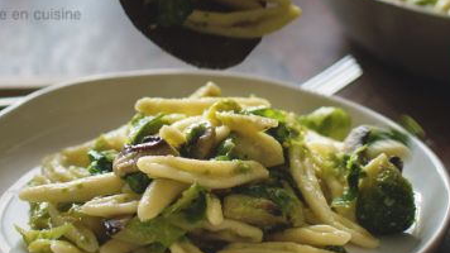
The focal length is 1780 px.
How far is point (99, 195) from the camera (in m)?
0.918
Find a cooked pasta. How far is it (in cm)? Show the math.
Location: (216, 199)
Edge pixels: (30, 214), (406, 184)
Size in the image = √((406 - 30)² + (214 - 184)²) = 377 px
Real size ≈ 19.2 cm
Distance = focal length · real size / size in the image = 1780 · 19.2 / 377 = 90.7 cm
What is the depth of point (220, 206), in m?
0.897
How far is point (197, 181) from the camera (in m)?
0.899
